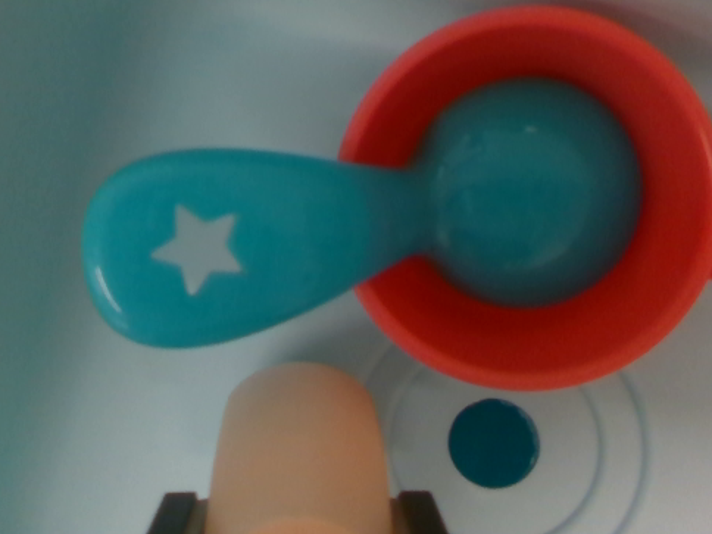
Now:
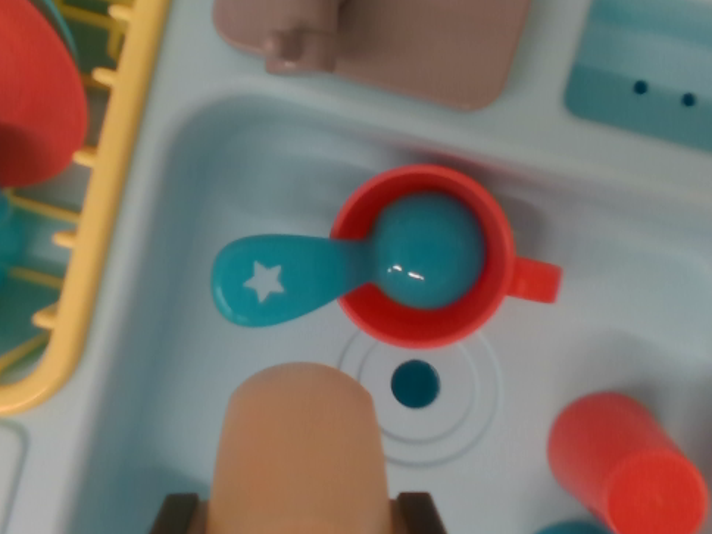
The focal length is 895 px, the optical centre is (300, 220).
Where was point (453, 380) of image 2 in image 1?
[564, 435]
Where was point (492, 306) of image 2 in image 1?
[680, 301]
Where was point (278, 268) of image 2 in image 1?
[229, 221]
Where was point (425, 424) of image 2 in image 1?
[511, 517]
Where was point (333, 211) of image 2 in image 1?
[342, 131]
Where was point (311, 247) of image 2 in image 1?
[298, 179]
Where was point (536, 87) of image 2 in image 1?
out of view
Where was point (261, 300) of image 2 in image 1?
[191, 291]
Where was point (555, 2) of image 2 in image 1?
out of view
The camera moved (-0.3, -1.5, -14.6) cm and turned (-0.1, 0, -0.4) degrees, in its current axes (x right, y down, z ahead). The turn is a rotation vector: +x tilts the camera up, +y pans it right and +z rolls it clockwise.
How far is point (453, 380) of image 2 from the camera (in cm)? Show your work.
Match in image 1: (564, 435)
Lens distortion: small
Without the rotation = (564, 435) rotated by (0.1, 0, 0.4) degrees = (562, 435)
Parallax in x = 562 - 453 = 109 px
Pixels from centre = 562 - 300 = 262 px
Depth = (focal length × move right - pixels from centre × move ahead) / parallax = (895 × (-0.3) - 262 × (-14.6)) / 109 = (-268.5 - (-3825.2)) / 109 = 3556.7 / 109 = 32.6 cm
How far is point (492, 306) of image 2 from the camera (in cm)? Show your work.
Match in image 1: (680, 301)
Lens distortion: small
Without the rotation = (680, 301) rotated by (0.1, 0, 0.4) degrees = (679, 302)
Parallax in x = 679 - 492 = 187 px
Pixels from centre = 679 - 300 = 379 px
Depth = (focal length × move right - pixels from centre × move ahead) / parallax = (895 × (-0.3) - 379 × (-14.6)) / 187 = (-268.5 - (-5533.4)) / 187 = 5264.9 / 187 = 28.2 cm
